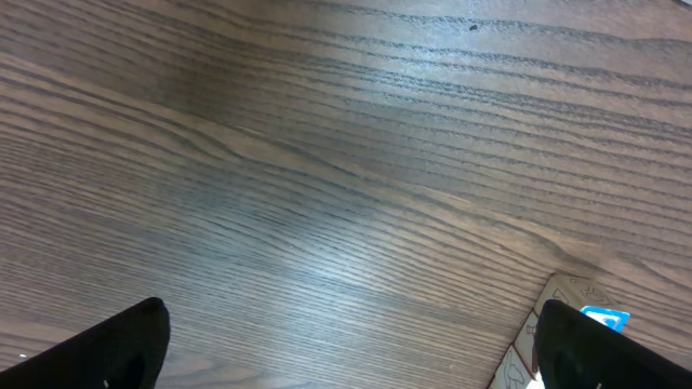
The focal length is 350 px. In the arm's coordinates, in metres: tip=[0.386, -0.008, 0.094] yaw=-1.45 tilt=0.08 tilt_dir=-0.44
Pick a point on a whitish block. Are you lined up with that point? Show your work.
Whitish block: pixel (577, 291)
Going straight down, the gripper lands at: (337, 186)
Gap right in the picture ~ 0.140 m
Gap up in the picture ~ -0.059 m
Picture right, in the arm's axes = (cos(yaw), sin(yaw)) = (cos(-1.45), sin(-1.45)) = (0.121, -0.993)
Picture up, in the arm's axes = (-sin(yaw), cos(yaw)) = (0.993, 0.121)
Move = gap right * picture right + gap up * picture up = 0.140 * (0.121, -0.993) + (-0.059) * (0.993, 0.121) = (-0.042, -0.146) m
Goal = tip + move = (0.386, -0.008) + (-0.042, -0.146) = (0.344, -0.154) m
Length of the move = sqrt((-0.042)**2 + (-0.146)**2) = 0.152 m
Lined up (within 0.02 m)? 0.152 >= 0.02, so no
